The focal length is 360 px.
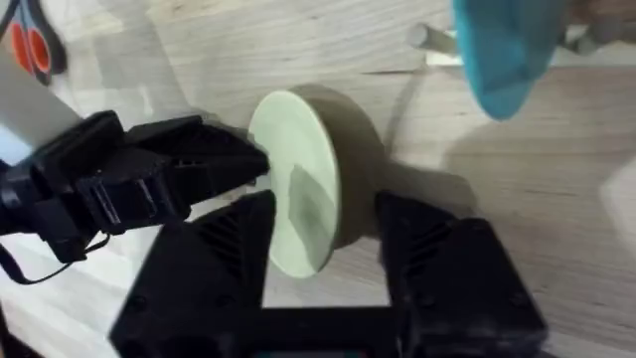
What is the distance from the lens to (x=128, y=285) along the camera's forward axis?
421 mm

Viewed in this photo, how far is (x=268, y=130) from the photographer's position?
24.2 cm

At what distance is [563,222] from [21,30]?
0.51 m

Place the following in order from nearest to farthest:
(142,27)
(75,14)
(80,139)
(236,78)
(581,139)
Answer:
(581,139) → (80,139) → (236,78) → (142,27) → (75,14)

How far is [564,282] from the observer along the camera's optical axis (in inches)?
7.15

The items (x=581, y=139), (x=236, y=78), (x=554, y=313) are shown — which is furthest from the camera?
(x=236, y=78)

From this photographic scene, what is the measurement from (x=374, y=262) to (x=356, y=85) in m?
0.11

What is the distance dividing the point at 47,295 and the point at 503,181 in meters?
0.67

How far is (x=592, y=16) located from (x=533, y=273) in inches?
4.85

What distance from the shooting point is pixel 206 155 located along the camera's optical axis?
0.759ft

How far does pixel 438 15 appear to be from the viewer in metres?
0.18

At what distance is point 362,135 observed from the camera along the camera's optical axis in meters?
0.22

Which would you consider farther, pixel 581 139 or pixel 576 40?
pixel 581 139

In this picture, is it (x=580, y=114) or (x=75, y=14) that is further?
(x=75, y=14)

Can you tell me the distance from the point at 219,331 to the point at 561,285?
171 mm

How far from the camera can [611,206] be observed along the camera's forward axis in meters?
0.16

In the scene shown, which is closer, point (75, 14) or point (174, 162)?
point (174, 162)

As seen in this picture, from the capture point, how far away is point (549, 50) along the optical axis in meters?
0.12

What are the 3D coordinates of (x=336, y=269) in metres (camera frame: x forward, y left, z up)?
(0.255, -0.010, -0.067)

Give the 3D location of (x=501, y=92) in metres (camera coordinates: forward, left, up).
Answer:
(0.100, -0.049, 0.022)

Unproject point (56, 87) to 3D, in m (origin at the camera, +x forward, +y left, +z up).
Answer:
(0.393, 0.288, 0.094)

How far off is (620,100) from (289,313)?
160mm

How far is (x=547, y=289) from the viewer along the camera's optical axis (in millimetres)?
187
